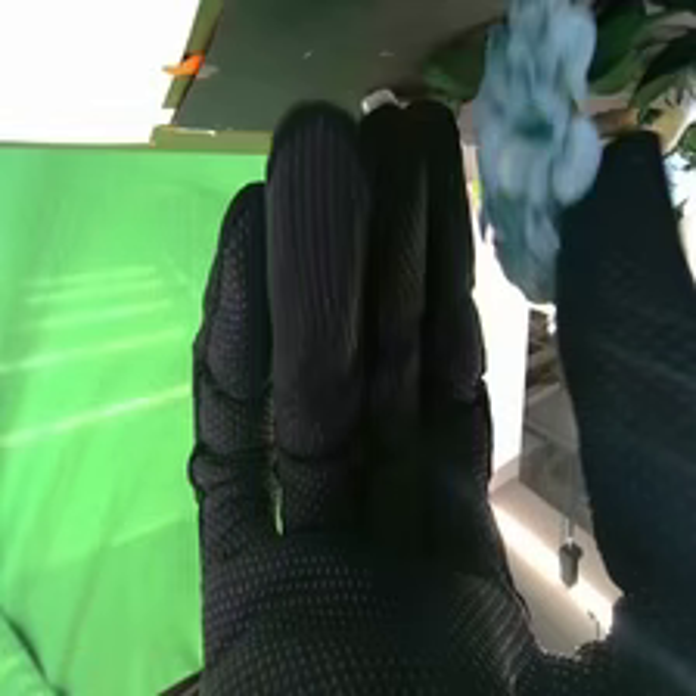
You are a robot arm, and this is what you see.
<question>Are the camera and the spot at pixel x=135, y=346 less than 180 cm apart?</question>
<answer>yes</answer>
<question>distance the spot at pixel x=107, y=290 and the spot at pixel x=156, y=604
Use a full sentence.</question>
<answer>The spot at pixel x=156, y=604 lies at a distance from the spot at pixel x=107, y=290 of about 61.4 cm.</answer>
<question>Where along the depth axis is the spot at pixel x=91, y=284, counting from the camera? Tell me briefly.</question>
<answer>The spot at pixel x=91, y=284 sits 98.5 cm from the camera.</answer>
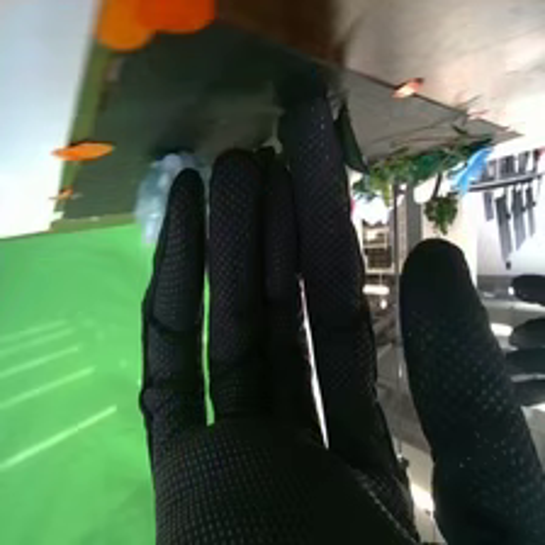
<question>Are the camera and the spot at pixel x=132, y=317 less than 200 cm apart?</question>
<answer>yes</answer>
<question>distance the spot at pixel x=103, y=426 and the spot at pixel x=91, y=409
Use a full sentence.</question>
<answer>The spot at pixel x=91, y=409 lies at a distance from the spot at pixel x=103, y=426 of about 6.5 cm.</answer>
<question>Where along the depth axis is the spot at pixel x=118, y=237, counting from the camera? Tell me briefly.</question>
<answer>The spot at pixel x=118, y=237 sits 116.4 cm from the camera.</answer>
